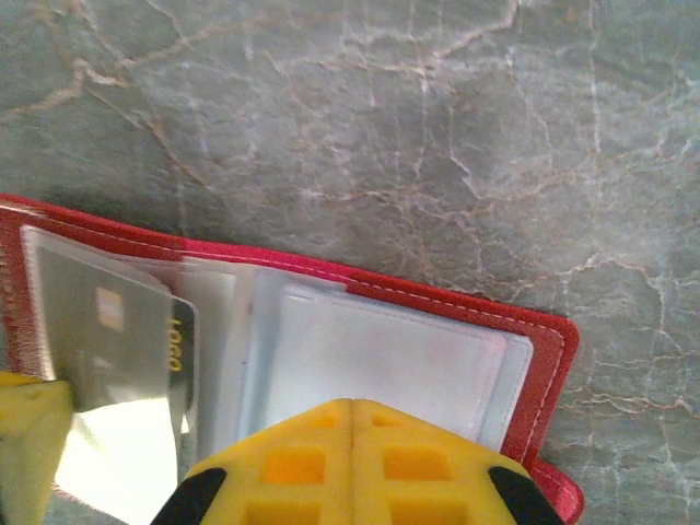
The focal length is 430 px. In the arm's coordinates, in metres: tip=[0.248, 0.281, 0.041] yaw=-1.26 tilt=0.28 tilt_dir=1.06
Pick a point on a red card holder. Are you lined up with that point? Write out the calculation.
Red card holder: pixel (552, 334)
Going straight down, the gripper lands at: (371, 371)
Error right in the picture ~ 0.045 m
Error up in the picture ~ 0.013 m
Picture right, in the arm's axes = (cos(yaw), sin(yaw)) = (cos(-1.26), sin(-1.26)) = (0.306, -0.952)
Picture up, in the arm's axes = (-sin(yaw), cos(yaw)) = (0.952, 0.306)
Move = error right * picture right + error up * picture up = 0.045 * (0.306, -0.952) + 0.013 * (0.952, 0.306) = (0.026, -0.039) m
New position = tip + move = (0.248, 0.281) + (0.026, -0.039) = (0.274, 0.242) m
Distance to move = sqrt(0.026**2 + (-0.039)**2) = 0.047 m
Lined up (within 0.02 m)? 0.047 >= 0.02, so no
